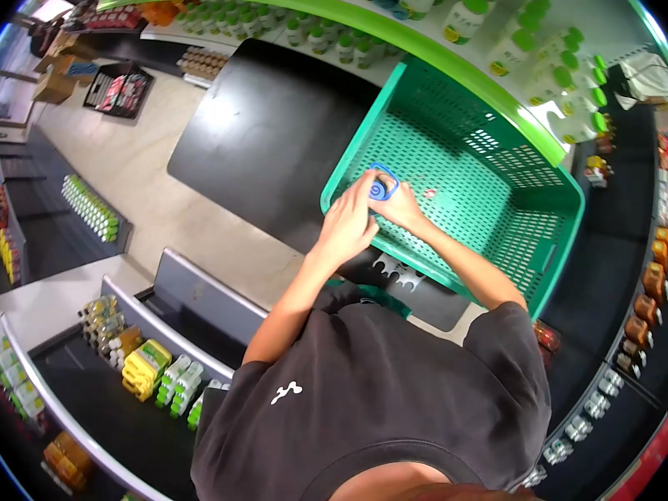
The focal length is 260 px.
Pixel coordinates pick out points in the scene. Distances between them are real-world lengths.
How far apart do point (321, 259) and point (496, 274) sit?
30.8 centimetres

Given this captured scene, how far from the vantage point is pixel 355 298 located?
592 mm

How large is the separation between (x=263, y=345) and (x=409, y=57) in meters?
0.634

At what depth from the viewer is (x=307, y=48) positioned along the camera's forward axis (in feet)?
2.208

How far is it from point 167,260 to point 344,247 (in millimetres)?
1446

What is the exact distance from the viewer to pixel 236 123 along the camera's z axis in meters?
0.733

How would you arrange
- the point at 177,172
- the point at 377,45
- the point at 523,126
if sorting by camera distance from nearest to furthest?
the point at 523,126 < the point at 377,45 < the point at 177,172

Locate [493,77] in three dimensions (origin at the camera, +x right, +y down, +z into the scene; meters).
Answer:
(0.303, -0.328, 0.335)

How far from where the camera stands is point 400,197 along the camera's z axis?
0.459 metres

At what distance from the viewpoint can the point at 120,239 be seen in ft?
4.676

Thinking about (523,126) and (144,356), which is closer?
(523,126)

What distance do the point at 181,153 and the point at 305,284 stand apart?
2.375 ft

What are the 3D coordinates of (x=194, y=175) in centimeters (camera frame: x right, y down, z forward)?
(-47.7, -25.5, 76.0)

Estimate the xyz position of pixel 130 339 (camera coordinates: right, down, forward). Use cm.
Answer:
(-90.7, 39.9, 82.7)

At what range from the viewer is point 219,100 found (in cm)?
71.7

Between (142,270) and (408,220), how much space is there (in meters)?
1.870

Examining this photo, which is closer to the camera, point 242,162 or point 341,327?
point 341,327

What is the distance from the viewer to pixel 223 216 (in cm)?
135.4

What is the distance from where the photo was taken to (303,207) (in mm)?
793

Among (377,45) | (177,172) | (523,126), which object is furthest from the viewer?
(177,172)

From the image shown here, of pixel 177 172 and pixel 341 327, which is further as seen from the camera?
pixel 177 172

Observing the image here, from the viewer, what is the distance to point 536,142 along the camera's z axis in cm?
40.0

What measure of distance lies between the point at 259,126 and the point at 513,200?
2.953 feet
